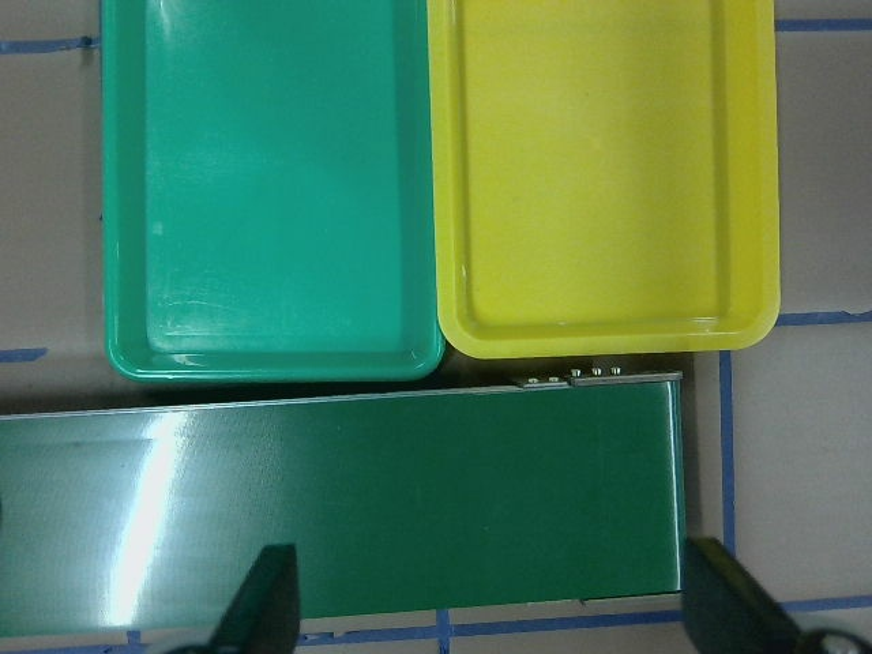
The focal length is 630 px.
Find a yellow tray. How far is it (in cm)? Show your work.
Position in the image: (606, 146)
Opposite edges: (434, 179), (776, 171)
Apparent size = √((776 − 434)² + (179 − 171)²) = 342 px
Real size ≈ 26.4 cm
Distance from the camera = focal length × real size / apparent size = 630 × 26.4 / 342 = 48.6 cm
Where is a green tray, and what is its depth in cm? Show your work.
Position in the image: (267, 218)
Opposite edges: (105, 191), (431, 188)
Apparent size = √((431 − 105)² + (191 − 188)²) = 326 px
Real size ≈ 24.4 cm
Distance from the camera = focal length × real size / apparent size = 630 × 24.4 / 326 = 47.2 cm
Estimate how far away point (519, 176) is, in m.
0.504
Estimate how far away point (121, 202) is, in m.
0.474
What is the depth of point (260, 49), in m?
0.492
